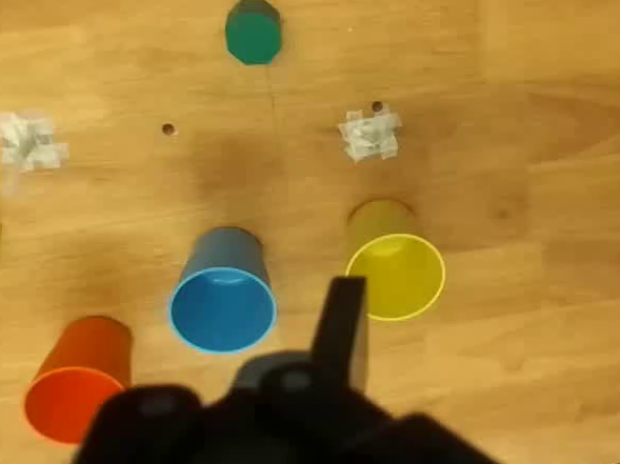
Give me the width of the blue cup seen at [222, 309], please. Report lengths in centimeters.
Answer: around 7.3 cm
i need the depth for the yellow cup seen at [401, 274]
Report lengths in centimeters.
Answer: around 63.3 cm
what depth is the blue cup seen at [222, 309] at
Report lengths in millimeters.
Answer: around 621 mm
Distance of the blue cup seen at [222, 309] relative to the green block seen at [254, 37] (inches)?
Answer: around 8.8 in
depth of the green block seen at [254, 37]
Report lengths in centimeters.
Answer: around 52.8 cm
